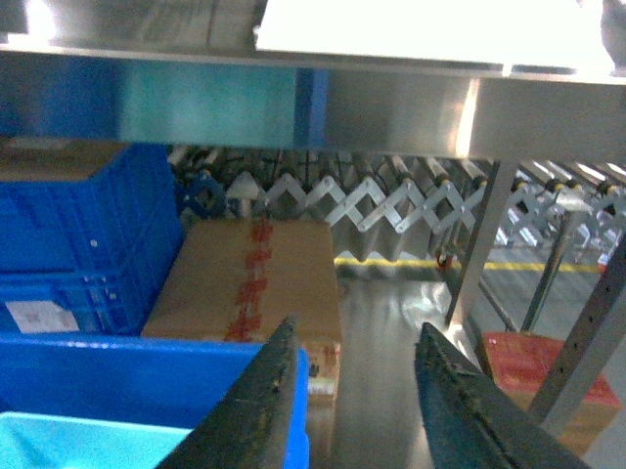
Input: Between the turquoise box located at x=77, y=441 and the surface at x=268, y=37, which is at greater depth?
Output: My answer is the turquoise box located at x=77, y=441.
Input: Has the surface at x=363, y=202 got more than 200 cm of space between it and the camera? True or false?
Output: false
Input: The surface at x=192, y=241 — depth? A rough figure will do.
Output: The depth is 100 cm.
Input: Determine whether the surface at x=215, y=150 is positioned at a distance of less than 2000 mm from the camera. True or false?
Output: true
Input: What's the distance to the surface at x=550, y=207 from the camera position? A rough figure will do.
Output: Estimated at 112 cm.
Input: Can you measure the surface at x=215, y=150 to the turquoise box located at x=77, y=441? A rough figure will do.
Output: About 90 cm apart.
